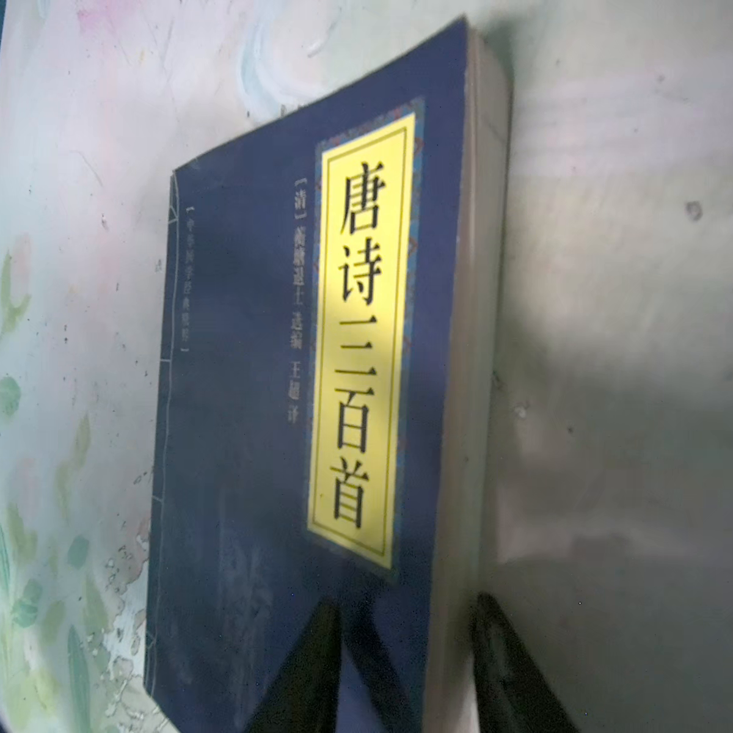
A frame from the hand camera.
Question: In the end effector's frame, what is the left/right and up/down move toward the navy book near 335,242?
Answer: 0.013 m left; 0.071 m up

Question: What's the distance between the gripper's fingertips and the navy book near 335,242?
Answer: 0.081 m

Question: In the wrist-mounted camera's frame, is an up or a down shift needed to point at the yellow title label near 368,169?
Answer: up

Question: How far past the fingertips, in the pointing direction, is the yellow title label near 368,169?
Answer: 0.039 m

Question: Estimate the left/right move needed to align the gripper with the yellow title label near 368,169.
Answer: 0.005 m left

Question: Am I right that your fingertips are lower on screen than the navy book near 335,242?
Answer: yes

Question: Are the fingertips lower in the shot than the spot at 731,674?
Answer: no

